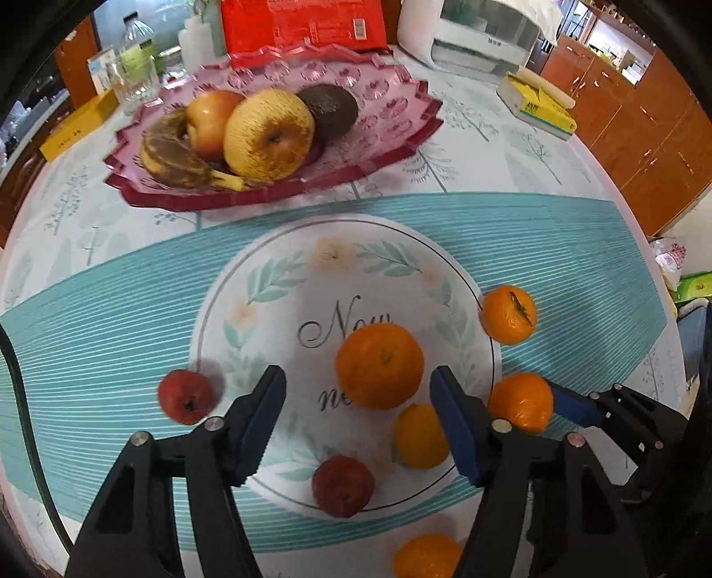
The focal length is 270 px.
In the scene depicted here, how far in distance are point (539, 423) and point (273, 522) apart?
16.2 centimetres

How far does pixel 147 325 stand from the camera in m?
0.15

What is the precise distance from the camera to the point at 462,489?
0.13 metres

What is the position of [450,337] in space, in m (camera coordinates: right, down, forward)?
(0.063, 0.024, 0.170)

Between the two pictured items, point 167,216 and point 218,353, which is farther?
point 167,216

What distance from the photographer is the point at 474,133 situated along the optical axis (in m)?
0.27

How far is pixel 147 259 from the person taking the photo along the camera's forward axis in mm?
168

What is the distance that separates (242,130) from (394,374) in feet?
0.56

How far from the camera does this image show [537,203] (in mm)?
236

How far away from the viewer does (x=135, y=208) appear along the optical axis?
7.25 inches

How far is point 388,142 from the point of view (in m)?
0.17

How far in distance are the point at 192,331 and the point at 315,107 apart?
187 mm

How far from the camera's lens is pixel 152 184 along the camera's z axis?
134 mm

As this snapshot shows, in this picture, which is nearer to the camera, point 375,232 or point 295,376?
point 295,376

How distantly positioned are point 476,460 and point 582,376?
0.637 feet

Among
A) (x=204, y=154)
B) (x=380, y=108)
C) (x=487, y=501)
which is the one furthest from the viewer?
(x=380, y=108)

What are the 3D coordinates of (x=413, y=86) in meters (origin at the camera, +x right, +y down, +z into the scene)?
(0.053, -0.192, 0.185)
